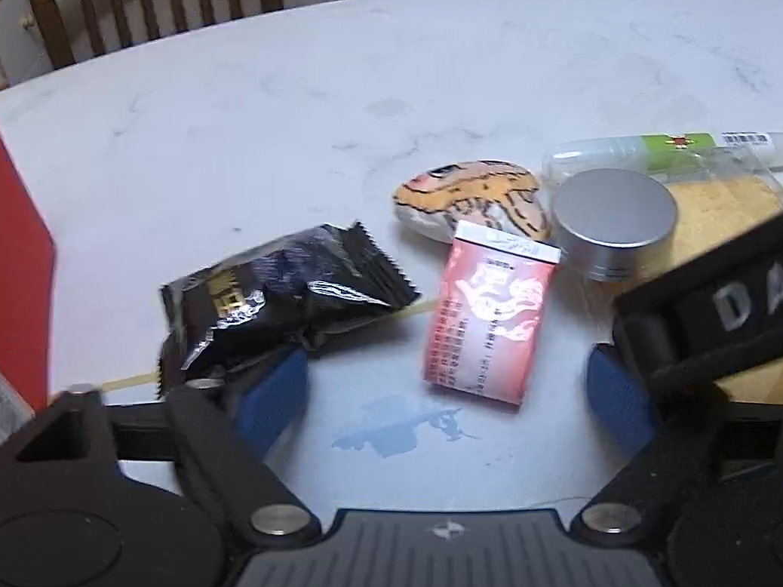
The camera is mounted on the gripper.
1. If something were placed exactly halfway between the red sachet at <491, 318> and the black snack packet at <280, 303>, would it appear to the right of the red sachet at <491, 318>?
no
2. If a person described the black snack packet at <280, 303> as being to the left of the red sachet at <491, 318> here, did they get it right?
yes
